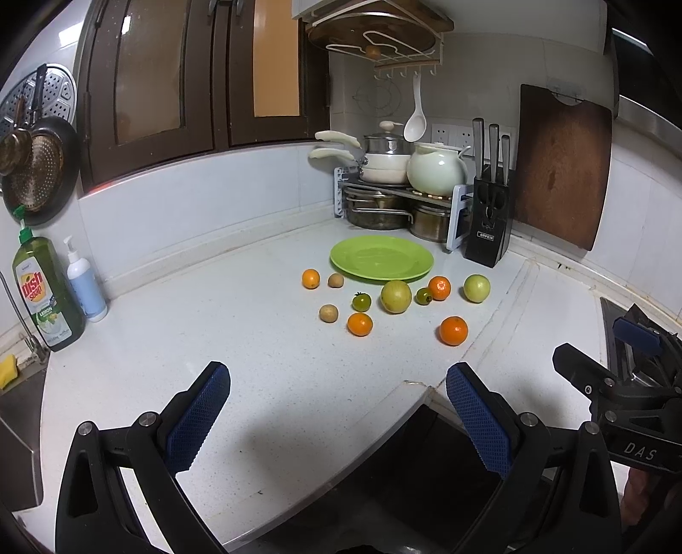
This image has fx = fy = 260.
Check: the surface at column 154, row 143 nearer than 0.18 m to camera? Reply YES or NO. NO
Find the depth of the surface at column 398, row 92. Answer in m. The distance from the camera to the surface at column 398, row 92 is 0.614 m.
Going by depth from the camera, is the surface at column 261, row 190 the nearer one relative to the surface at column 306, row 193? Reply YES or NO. YES
